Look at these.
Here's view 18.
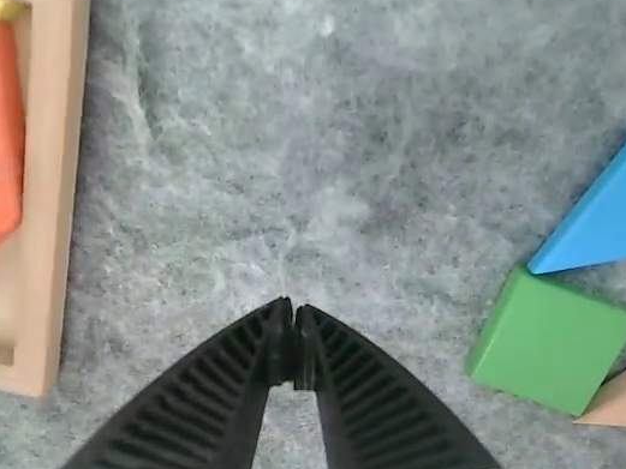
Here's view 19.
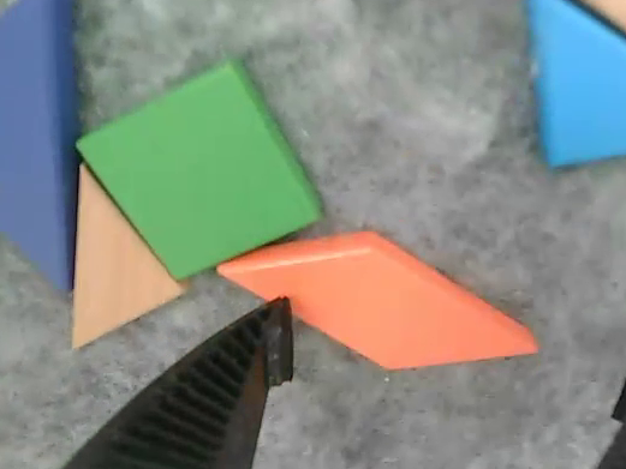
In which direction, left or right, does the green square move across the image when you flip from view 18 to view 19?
left
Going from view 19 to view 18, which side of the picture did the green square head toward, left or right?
right
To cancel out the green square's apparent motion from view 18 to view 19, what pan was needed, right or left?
left
